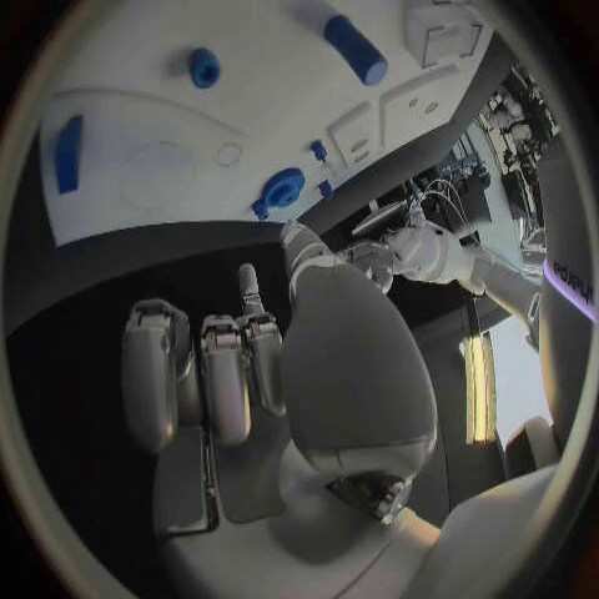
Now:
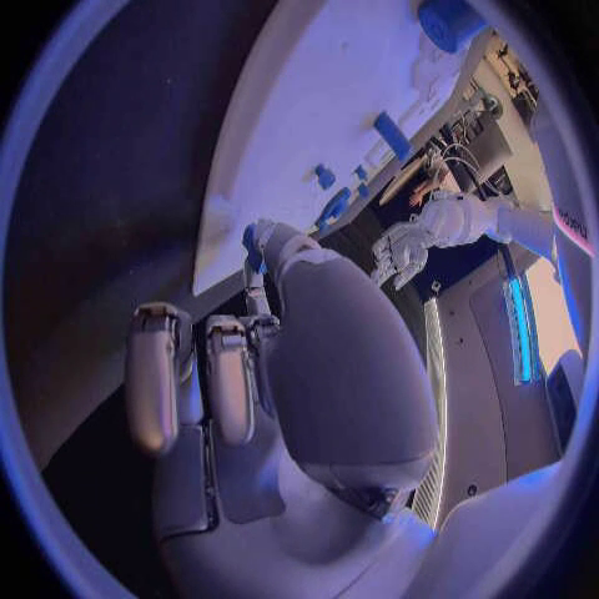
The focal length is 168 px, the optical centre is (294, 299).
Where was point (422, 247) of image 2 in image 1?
[387, 272]
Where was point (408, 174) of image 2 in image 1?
[385, 213]
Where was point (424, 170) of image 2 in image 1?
[402, 214]
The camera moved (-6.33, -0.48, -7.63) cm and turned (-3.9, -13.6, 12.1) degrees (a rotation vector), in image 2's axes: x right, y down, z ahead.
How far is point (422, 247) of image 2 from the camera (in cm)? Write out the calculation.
In image 1: (387, 272)
Lens distortion: too large to triangulate
Depth: about 29.1 cm
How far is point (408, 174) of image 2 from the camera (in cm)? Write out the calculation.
In image 1: (385, 213)
Lens distortion: too large to triangulate
Depth: about 115.5 cm
